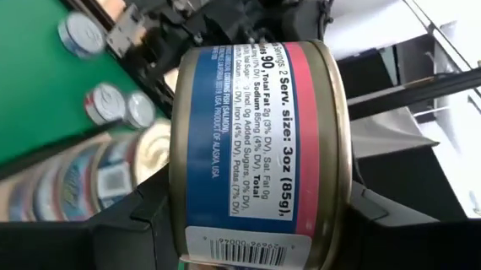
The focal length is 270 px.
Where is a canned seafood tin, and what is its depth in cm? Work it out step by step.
Position in the image: (260, 151)
Endpoints: (170, 155), (350, 155)
Apparent span = 350 − 170 = 180 px
Actual span ≈ 4.7 cm
Depth = focal length × actual span ÷ apparent span = 270 × 4.7 ÷ 180 = 7.0 cm
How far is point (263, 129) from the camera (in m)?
0.072
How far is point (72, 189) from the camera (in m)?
0.200
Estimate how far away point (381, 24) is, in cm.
357.1
